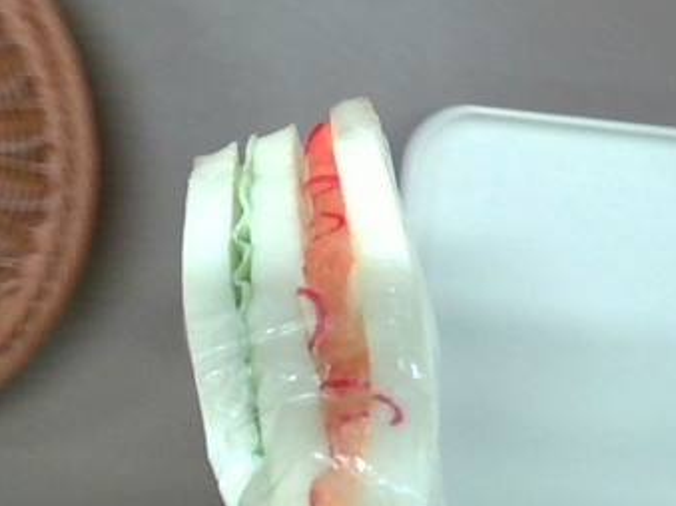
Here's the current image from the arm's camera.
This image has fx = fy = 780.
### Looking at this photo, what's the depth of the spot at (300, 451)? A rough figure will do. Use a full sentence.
The photo places the spot at (300, 451) at a depth of 14 centimeters.

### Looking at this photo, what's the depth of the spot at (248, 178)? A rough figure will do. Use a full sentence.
The photo places the spot at (248, 178) at a depth of 17 centimeters.

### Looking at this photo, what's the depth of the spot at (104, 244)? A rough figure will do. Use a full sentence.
The photo places the spot at (104, 244) at a depth of 43 centimeters.

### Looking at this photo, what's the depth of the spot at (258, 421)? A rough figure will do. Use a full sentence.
The photo places the spot at (258, 421) at a depth of 15 centimeters.

